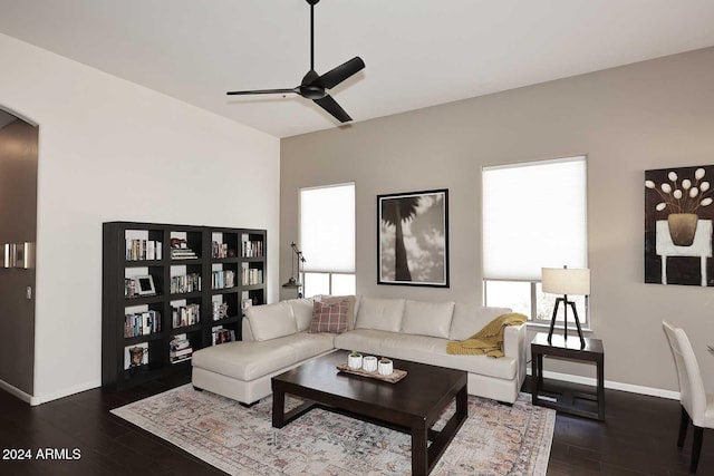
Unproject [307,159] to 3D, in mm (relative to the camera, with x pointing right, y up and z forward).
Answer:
(-830, 1306, 6375)

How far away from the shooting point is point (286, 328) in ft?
15.2

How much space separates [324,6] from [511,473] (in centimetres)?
372

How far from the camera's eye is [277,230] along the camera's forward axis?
663 cm

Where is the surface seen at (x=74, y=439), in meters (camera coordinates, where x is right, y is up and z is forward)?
(-2.25, -1.61, 3.04)

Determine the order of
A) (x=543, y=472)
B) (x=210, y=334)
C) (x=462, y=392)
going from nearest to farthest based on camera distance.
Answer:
(x=543, y=472)
(x=462, y=392)
(x=210, y=334)

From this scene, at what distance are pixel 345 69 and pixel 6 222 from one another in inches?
167

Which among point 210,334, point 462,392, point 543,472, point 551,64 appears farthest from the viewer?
point 210,334

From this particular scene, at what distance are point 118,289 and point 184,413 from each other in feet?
5.13

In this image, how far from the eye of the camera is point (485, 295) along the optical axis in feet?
16.1

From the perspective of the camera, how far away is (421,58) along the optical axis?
3930 millimetres

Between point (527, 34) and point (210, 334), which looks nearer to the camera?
point (527, 34)

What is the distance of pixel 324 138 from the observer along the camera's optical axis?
6176 mm

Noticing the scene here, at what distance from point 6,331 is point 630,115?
7.14m

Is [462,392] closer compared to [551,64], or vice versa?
[462,392]

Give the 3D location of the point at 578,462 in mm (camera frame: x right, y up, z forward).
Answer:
(1576, -1596, 2713)

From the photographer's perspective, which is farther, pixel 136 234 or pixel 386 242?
pixel 386 242

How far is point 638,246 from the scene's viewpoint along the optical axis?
397 centimetres

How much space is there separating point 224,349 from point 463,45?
386cm

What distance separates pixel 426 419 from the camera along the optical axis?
8.24ft

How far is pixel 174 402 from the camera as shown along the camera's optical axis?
373 centimetres

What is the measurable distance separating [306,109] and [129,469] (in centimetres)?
443

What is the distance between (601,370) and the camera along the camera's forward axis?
338 cm
